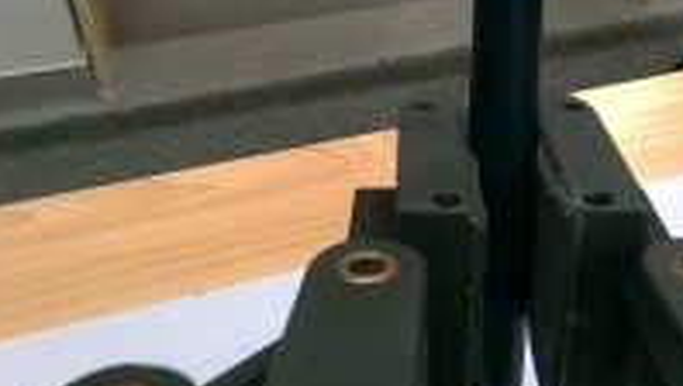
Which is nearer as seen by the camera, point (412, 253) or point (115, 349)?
point (412, 253)

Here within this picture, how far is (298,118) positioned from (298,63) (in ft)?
0.549

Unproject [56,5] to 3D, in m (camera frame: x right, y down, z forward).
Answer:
(-0.470, -0.315, 1.267)

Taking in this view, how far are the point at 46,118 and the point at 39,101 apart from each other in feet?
0.191

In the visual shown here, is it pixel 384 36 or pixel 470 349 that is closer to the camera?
pixel 470 349

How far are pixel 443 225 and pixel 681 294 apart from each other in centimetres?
2.4

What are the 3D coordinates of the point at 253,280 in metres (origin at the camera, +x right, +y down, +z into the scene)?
(-0.035, 0.035, 0.316)

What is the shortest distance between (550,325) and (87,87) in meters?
1.437

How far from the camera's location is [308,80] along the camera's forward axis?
141.1cm

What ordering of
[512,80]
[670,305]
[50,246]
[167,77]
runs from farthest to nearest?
[167,77], [50,246], [512,80], [670,305]

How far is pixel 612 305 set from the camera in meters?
0.078

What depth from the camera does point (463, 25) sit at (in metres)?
1.528

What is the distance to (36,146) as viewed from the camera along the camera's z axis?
1305 millimetres

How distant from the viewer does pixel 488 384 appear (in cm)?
10.1

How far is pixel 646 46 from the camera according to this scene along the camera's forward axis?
1512 mm

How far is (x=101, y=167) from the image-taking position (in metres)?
1.270

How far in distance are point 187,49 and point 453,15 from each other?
1.813 feet

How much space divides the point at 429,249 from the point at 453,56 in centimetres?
142.2

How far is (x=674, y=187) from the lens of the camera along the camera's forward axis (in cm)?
34.3

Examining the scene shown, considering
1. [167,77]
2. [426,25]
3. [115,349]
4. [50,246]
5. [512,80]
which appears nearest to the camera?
[512,80]

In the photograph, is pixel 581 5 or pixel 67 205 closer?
pixel 67 205

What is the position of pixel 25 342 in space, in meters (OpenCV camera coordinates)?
(-0.117, 0.055, 0.301)

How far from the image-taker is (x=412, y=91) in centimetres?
138.3
